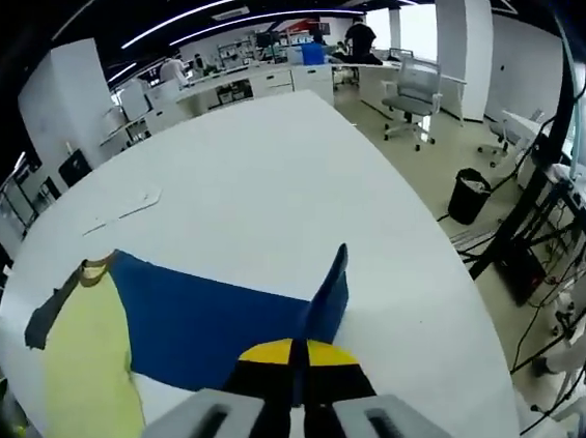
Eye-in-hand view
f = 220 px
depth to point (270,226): 30 cm
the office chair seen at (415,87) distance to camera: 179 cm
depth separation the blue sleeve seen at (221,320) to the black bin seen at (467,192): 83 cm
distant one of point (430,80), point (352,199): point (430,80)
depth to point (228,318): 21 cm
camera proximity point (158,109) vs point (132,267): point (132,267)
